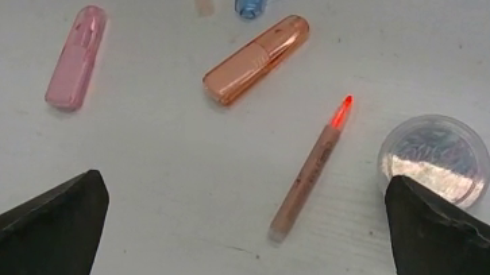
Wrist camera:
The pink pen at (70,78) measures 2.5 centimeters across.
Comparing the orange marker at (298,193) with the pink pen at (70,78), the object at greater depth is the pink pen.
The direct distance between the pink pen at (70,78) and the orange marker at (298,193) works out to 19.1 centimeters.
